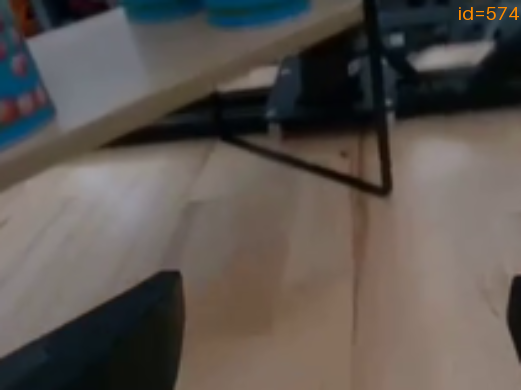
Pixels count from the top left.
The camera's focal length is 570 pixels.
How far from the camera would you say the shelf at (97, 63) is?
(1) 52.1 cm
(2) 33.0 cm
2
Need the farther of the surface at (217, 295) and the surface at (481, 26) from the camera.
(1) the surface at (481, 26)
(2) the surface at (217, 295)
1
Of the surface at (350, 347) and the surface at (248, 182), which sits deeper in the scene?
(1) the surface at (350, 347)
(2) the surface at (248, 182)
2
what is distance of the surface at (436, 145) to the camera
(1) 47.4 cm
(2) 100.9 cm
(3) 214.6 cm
1
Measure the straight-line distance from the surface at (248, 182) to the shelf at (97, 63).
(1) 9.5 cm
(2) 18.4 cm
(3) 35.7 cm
2
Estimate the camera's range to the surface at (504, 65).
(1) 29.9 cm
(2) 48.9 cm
2
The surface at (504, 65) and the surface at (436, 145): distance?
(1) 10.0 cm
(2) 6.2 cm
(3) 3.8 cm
1
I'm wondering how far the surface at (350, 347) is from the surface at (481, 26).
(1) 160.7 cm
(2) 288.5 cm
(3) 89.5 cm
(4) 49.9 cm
2
